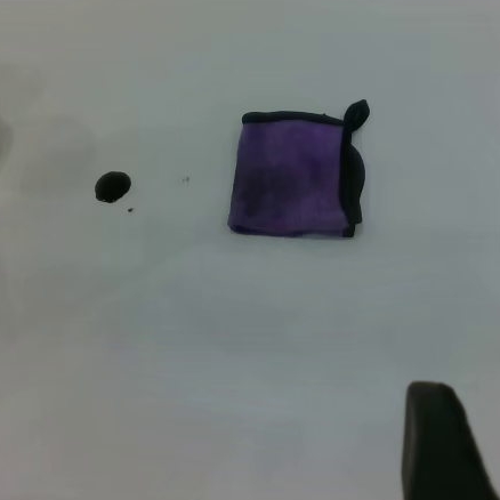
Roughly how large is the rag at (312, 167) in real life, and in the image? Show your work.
Actual size ≈ 11.1 cm
Opposite edges: (236, 162), (365, 171)
Size in the image = sqrt((365 - 236)^2 + (171 - 162)^2) = 129 px
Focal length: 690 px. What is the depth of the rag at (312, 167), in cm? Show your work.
Depth = focal length * actual size / size in the image = 690 * 11.1 / 129 = 59.4 cm
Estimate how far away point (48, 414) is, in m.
0.51
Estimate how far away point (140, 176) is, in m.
0.61
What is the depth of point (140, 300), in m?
0.55
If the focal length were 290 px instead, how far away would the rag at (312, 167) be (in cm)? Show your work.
Depth = focal length * actual size / size in the image = 290 * 11.1 / 129 = 25.0 cm
